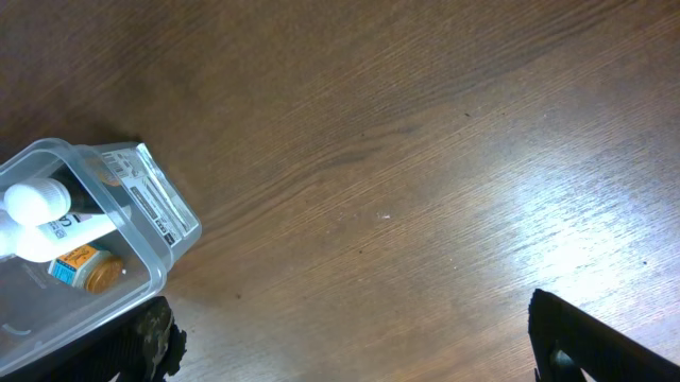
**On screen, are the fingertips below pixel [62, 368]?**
No.

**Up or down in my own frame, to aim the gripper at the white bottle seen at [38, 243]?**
Down.

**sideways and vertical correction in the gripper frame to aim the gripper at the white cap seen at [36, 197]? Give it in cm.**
Left: 20 cm, then down: 3 cm.

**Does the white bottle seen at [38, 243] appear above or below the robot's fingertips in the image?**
Above.

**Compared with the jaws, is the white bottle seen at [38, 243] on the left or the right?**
Left.

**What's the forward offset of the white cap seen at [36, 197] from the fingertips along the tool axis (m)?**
0.13 m.

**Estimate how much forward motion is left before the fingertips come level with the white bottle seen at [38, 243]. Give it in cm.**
14 cm.

